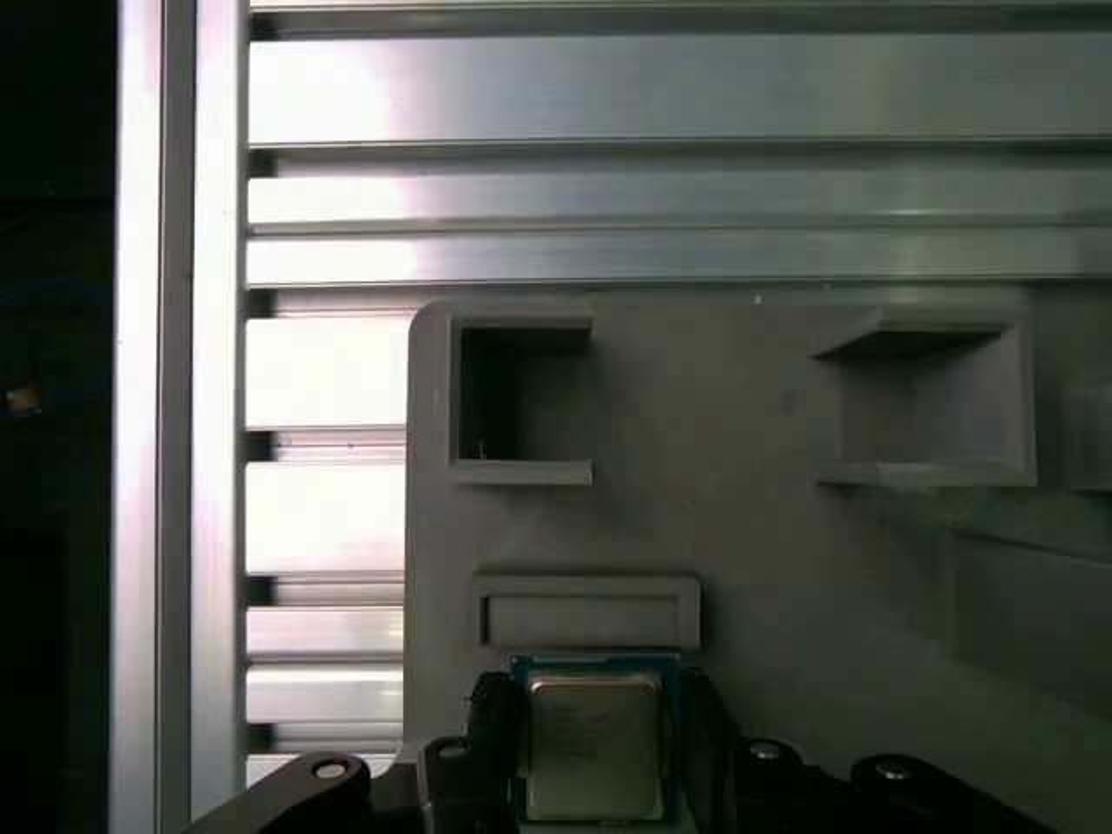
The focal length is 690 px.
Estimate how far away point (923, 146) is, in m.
0.194
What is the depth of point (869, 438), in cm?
18.2
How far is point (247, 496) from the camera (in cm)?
18.9
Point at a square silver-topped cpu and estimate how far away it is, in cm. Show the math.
Location: (596, 725)
Opposite edges: (529, 745), (661, 745)
Size in the image = 661 − 529 = 132 px
Actual size ≈ 2.8 cm
Distance = focal length × actual size ÷ size in the image = 690 × 2.8 ÷ 132 = 14.6 cm
